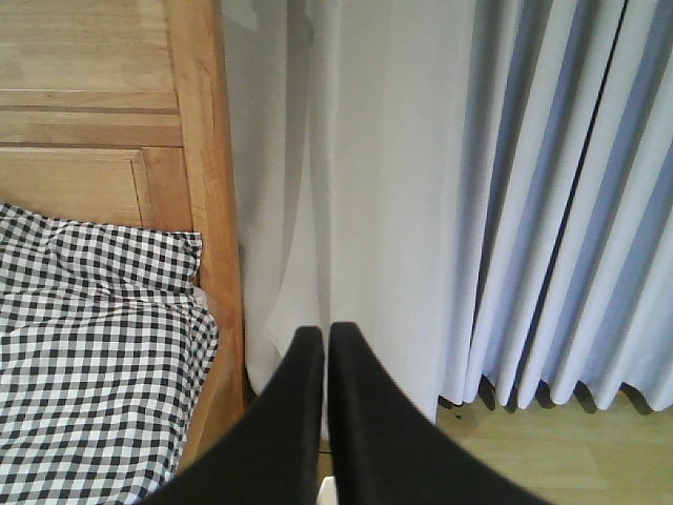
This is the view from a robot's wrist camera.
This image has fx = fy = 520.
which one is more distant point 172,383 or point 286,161 point 286,161
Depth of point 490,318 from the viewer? 120.9 cm
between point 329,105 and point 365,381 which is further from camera point 329,105
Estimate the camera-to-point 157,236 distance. 89.2 cm
